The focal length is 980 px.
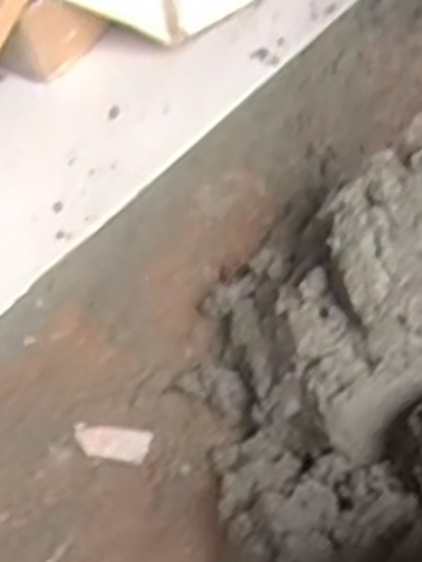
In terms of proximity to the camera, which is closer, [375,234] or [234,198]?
[375,234]

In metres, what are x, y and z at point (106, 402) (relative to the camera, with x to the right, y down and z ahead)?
(-0.079, 0.094, 0.757)

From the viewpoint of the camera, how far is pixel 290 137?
909 mm

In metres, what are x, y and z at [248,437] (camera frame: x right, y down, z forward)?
(0.027, 0.116, 0.718)

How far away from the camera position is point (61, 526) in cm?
70.1

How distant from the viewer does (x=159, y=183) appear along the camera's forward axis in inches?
34.00

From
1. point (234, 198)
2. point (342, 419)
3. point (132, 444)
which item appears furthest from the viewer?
point (234, 198)

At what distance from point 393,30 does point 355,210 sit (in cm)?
37.3

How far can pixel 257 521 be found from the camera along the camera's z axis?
2.030 ft

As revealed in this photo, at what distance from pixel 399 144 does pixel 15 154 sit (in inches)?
13.53

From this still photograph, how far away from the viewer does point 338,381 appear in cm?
65.9

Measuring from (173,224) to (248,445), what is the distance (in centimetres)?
22.7

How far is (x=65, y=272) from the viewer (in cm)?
81.4

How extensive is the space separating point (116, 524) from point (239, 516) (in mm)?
113

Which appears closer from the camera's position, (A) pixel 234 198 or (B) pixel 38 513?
(B) pixel 38 513

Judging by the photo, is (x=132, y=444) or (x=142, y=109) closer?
(x=132, y=444)

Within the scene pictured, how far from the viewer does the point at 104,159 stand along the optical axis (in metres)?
0.862

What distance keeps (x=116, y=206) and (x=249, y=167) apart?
13.3 centimetres

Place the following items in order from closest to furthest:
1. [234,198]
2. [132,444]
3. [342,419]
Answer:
1. [342,419]
2. [132,444]
3. [234,198]

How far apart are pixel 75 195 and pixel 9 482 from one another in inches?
9.86

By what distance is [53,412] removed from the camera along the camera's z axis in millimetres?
754

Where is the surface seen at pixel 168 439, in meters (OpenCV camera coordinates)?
(-0.031, 0.119, 0.734)

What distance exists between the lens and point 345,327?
67.8 centimetres
